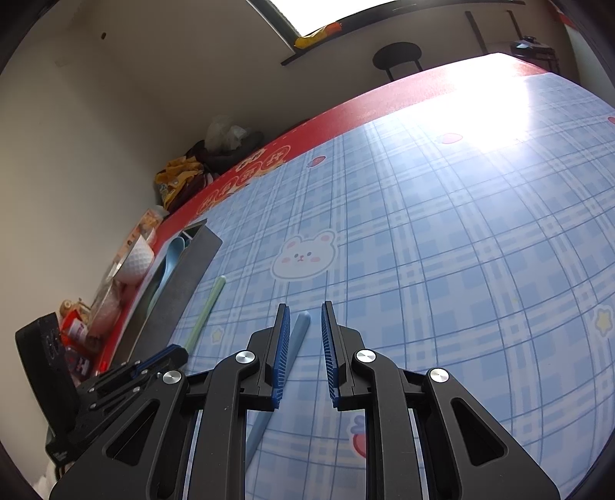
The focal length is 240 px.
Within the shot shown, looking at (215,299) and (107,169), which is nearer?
(215,299)

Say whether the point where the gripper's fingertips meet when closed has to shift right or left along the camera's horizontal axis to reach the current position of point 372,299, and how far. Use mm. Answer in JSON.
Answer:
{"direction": "right", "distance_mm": 41}

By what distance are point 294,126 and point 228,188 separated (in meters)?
0.814

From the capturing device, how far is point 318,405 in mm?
113

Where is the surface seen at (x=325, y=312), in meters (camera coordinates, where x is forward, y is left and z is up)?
(0.113, -0.011, -0.027)

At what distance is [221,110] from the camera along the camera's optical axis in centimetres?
110.2

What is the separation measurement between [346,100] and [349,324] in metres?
1.212

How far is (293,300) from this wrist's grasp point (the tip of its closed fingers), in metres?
0.047

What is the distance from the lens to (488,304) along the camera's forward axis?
92mm

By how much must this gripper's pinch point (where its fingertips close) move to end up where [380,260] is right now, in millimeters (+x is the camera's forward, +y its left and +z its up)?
(23, -50, 33)

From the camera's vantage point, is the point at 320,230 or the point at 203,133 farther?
the point at 203,133

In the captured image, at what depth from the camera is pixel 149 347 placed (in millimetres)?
225

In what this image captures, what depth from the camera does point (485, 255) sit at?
107mm

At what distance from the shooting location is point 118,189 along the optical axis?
32.59 inches

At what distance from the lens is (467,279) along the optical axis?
107 mm

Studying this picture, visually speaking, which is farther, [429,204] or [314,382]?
[429,204]

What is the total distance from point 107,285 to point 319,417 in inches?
26.11

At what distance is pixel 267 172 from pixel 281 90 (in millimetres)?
922

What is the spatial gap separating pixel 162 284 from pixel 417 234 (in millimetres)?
310

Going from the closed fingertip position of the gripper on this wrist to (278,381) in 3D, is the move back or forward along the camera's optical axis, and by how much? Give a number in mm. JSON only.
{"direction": "back", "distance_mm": 57}

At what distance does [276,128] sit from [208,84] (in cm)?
49.0

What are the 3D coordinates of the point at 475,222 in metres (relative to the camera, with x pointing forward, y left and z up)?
(0.122, -0.110, 0.022)

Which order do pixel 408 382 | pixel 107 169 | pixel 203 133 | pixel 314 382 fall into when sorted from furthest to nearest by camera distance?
pixel 203 133, pixel 107 169, pixel 314 382, pixel 408 382

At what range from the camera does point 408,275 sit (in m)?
0.133

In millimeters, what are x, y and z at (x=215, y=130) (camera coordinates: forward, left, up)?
(996, 434, 618)

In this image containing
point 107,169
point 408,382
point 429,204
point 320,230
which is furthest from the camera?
point 107,169

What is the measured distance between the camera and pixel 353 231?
0.605 feet
